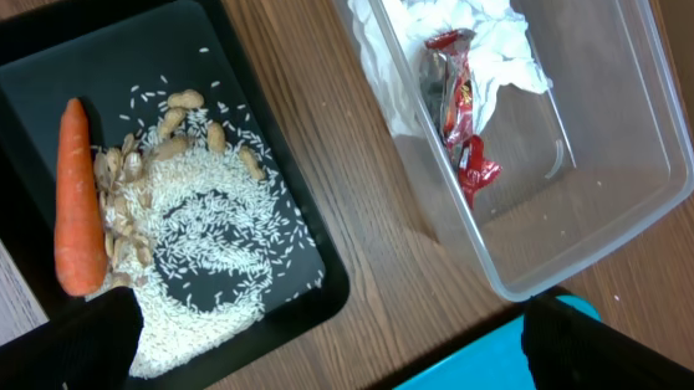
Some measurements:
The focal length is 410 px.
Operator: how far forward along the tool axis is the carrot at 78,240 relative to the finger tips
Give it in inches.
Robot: 5.8 in
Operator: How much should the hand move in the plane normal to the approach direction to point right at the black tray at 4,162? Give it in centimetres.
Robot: Left by 22.6 cm, down by 4.5 cm
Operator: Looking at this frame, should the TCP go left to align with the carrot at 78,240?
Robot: Yes
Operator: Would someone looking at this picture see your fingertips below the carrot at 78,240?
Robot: Yes
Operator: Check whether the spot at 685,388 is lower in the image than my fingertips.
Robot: Yes
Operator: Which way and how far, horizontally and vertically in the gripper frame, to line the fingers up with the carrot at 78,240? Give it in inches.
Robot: Left by 6.7 in, down by 3.5 in
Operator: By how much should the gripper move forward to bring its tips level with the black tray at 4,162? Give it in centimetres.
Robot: 17.7 cm
